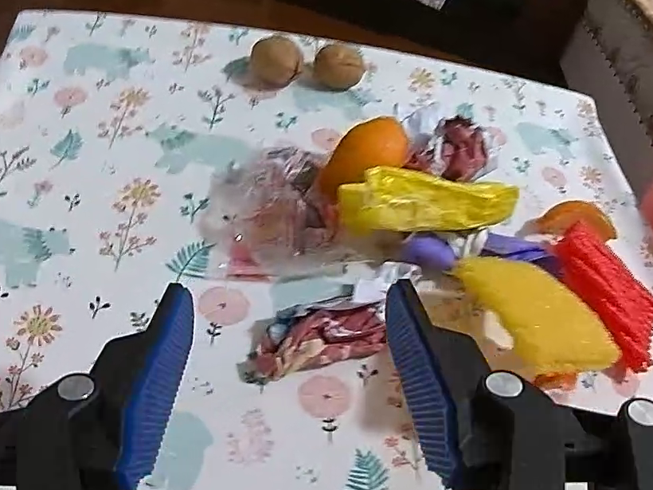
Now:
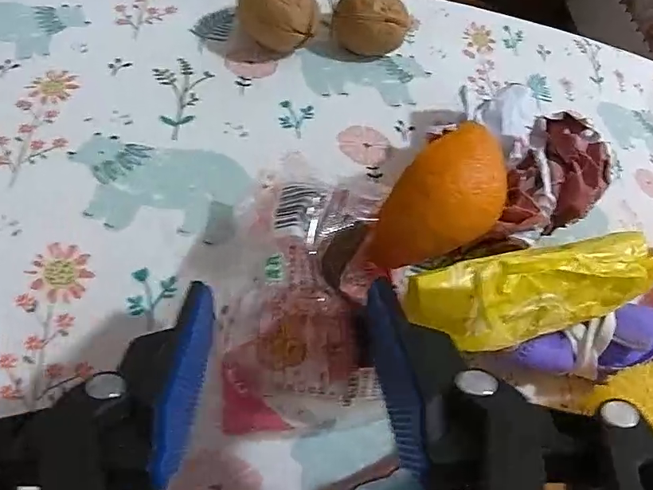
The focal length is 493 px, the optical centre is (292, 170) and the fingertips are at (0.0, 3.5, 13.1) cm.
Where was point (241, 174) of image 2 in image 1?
[250, 151]
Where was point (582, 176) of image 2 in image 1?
[465, 152]
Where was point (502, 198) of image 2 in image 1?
[404, 158]
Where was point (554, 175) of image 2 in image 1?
[445, 151]
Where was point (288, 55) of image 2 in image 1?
[284, 86]
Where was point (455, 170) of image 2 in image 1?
[370, 138]
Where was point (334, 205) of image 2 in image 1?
[302, 158]
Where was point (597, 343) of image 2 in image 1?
[472, 249]
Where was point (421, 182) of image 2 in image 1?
[349, 145]
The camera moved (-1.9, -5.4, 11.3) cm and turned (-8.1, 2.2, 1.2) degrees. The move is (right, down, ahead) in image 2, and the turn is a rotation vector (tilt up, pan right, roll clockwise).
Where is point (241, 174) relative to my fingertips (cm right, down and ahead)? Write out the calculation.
Match in image 1: (250, 151)
Lens distortion: small
Without the rotation = (250, 151) rotated by (8.1, -2.2, -1.2) degrees = (229, 81)
Parallax in y = 81 - 174 = -93 px
Pixels from centre = 81 - 170 = -89 px
Depth = (focal length · move down - pixels from centre · move ahead) / parallax = (493 · (-5.4) - (-89) · 11.3) / (-93) = (-2662.2 - (-1005.7)) / (-93) = -1656.5 / (-93) = 17.8 cm
Right of the camera = (x - centre x) · depth / focal length = (241 - 292) · 17.8 / 493 = -1.8 cm
Down from the camera = (y - centre y) · depth / focal length = (174 - 170) · 17.8 / 493 = 0.1 cm
Offset = (right, down, depth) - fingertips = (-1.8, 0.1, 17.8) - (0.0, 3.5, 13.1) = (-1.8, -3.4, 4.7) cm
Would the fingertips close on that exact spot? no
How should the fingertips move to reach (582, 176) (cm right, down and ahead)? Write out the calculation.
Match in image 1: (465, 152)
Lens distortion: too large to triangulate
Depth ≈ 16.3 cm
Right of the camera ≈ 10.9 cm
Down from the camera ≈ 0.2 cm
Offset = (right, down, depth) - fingertips = (10.9, 0.2, 16.3) - (0.0, 3.5, 13.1) = (10.9, -3.3, 3.2) cm
Would the fingertips close on that exact spot? no
